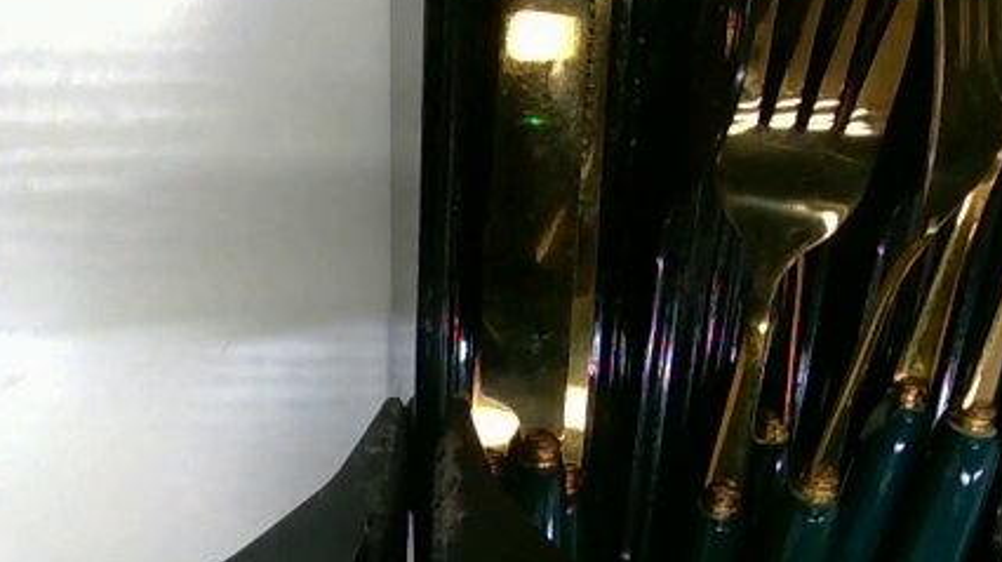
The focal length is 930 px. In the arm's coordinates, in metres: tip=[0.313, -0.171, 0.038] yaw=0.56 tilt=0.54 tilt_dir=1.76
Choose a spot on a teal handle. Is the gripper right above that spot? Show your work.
Teal handle: pixel (963, 457)
Where the gripper would land: (410, 373)
Error right in the picture ~ 0.094 m
Error up in the picture ~ -0.013 m
Picture right, in the arm's axes = (cos(yaw), sin(yaw)) = (cos(0.56), sin(0.56)) = (0.847, 0.531)
Picture up, in the arm's axes = (-sin(yaw), cos(yaw)) = (-0.531, 0.847)
Move = error right * picture right + error up * picture up = 0.094 * (0.847, 0.531) + (-0.013) * (-0.531, 0.847) = (0.087, 0.039) m
Target = tip + move = (0.313, -0.171) + (0.087, 0.039) = (0.400, -0.132) m
Distance to move = sqrt(0.087**2 + 0.039**2) = 0.095 m
Lined up (within 0.02 m)? 0.095 >= 0.02, so no
